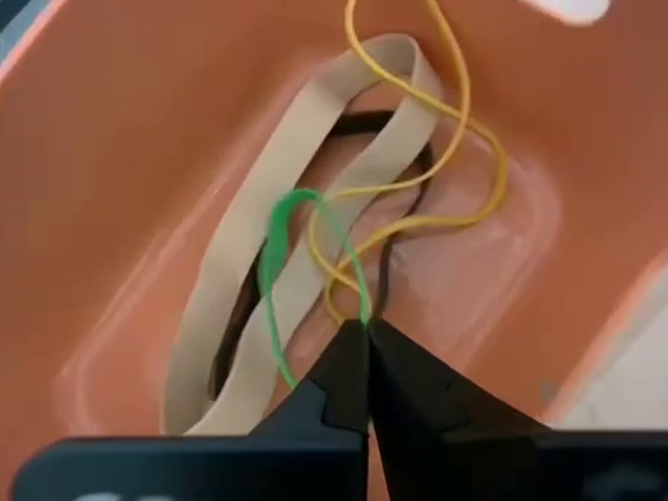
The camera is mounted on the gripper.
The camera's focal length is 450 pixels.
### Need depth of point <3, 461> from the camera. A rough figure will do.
5 in

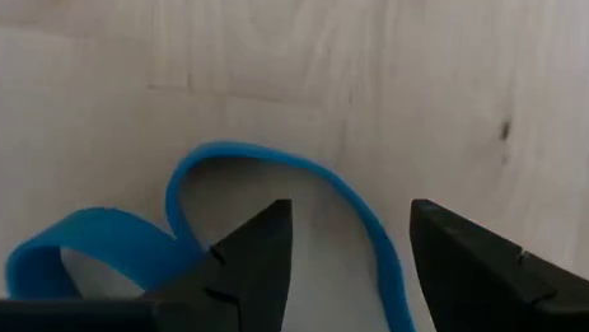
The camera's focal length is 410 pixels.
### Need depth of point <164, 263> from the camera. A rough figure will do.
4 in

